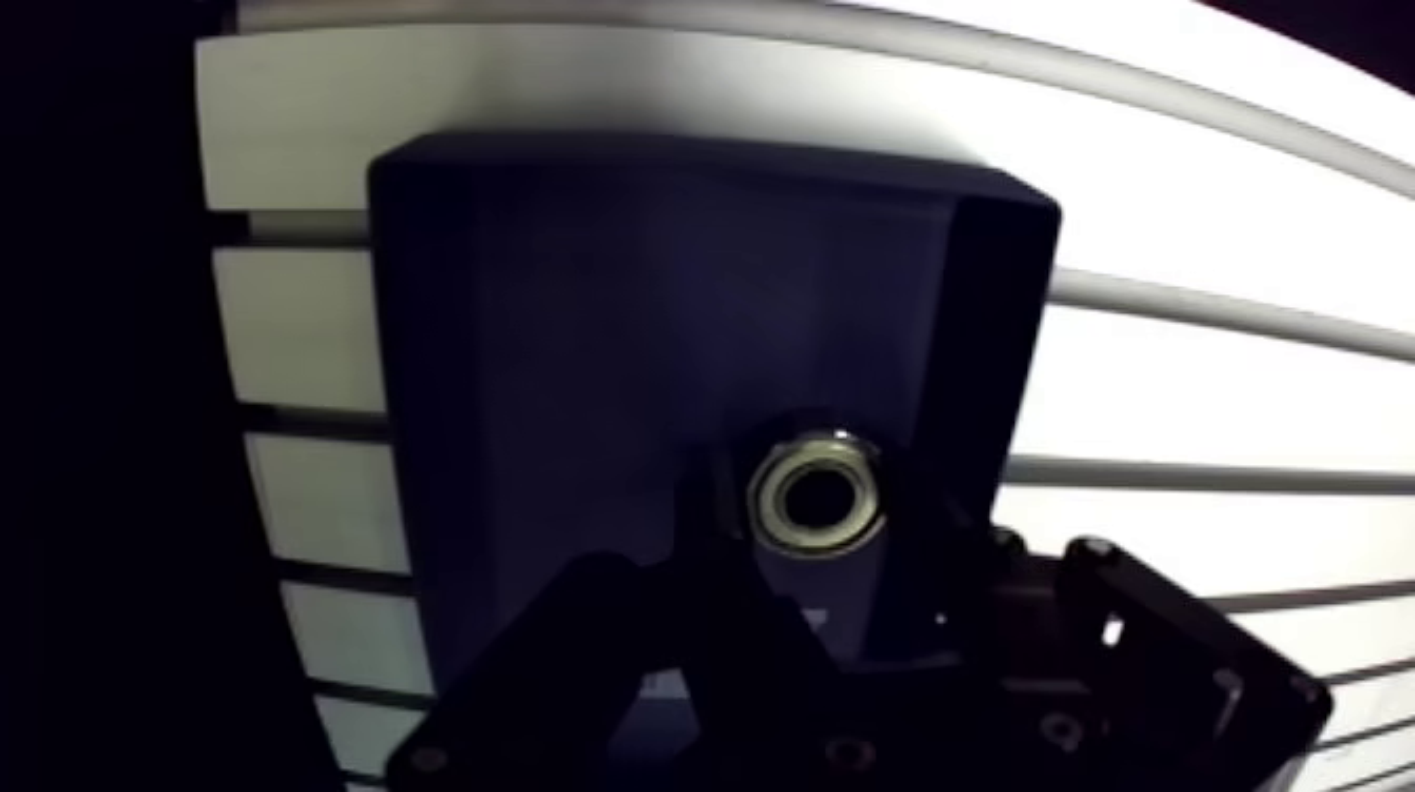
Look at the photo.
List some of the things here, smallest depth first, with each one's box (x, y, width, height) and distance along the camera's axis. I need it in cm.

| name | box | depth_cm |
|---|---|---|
| dark blue box | [368, 133, 691, 554] | 17.0 |
| metal ring | [748, 430, 136, 128] | 17.4 |

